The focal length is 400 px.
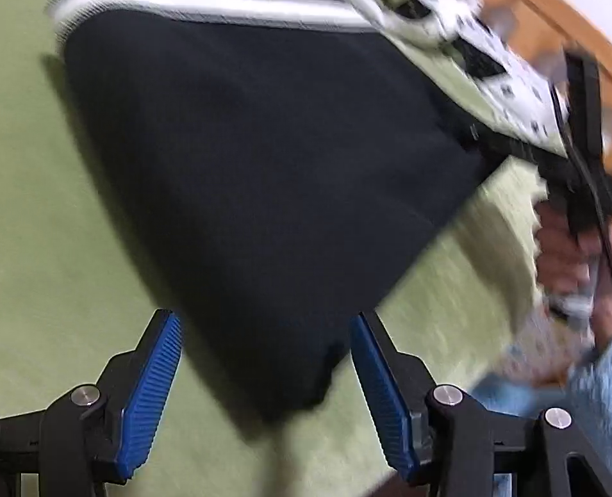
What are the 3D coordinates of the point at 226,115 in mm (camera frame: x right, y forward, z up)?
(-43, 203, 72)

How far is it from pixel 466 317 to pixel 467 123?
0.166 metres

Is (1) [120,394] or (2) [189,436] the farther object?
(2) [189,436]

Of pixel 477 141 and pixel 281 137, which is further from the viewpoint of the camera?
pixel 477 141

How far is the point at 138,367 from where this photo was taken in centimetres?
8.5

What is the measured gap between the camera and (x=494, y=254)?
366 millimetres

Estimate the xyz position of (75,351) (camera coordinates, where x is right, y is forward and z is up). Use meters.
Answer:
(-0.094, 0.140, -0.045)

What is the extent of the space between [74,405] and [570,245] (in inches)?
13.06

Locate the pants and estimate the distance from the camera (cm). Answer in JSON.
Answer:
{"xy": [260, 171], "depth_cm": 19.6}

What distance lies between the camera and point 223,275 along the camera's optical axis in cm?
16.2

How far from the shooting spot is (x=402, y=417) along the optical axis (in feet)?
0.248

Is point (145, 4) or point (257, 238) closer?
point (257, 238)

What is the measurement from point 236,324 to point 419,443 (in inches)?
4.11

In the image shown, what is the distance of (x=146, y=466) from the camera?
12.9 cm

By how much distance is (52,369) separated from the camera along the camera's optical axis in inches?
5.14

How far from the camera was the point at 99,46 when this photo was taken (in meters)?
0.182

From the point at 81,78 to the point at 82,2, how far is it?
58 millimetres

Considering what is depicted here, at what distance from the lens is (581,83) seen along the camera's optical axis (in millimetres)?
227
